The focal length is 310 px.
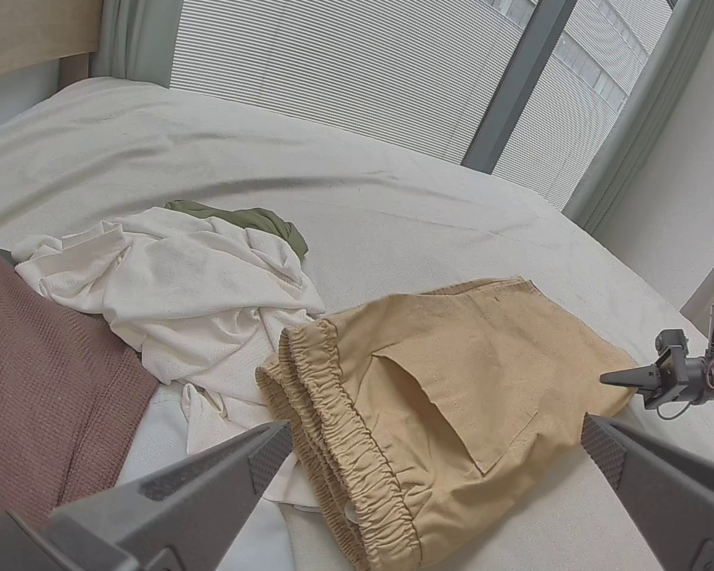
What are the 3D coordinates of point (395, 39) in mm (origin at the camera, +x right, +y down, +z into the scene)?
(104, -937, 982)

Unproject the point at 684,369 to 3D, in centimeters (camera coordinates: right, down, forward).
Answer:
(35.4, 10.4, 21.8)

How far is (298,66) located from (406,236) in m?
0.91

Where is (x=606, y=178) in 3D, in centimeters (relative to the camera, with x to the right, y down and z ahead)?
(140.6, -62.0, 135.1)

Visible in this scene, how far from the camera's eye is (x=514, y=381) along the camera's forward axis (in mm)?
242

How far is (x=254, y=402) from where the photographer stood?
7.60 inches

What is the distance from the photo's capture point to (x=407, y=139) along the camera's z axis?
1.26 metres

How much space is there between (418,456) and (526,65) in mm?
1543

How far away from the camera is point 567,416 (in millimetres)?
225

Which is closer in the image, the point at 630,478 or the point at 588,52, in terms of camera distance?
the point at 630,478

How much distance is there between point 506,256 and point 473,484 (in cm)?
51.3

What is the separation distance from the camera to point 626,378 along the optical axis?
254mm

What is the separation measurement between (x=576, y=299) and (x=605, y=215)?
1.57m

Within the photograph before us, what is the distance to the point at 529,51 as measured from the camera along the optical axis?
39.91 inches

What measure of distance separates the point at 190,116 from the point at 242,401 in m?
0.73

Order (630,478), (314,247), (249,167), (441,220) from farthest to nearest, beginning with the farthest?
(441,220) > (249,167) > (314,247) > (630,478)

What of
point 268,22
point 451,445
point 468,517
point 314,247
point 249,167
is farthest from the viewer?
point 268,22

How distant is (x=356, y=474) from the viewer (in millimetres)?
148

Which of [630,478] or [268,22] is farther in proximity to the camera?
[268,22]

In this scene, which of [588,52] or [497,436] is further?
[588,52]

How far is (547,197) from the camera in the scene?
1523 mm

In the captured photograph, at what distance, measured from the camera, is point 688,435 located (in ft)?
0.89

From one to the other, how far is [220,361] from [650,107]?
2168mm
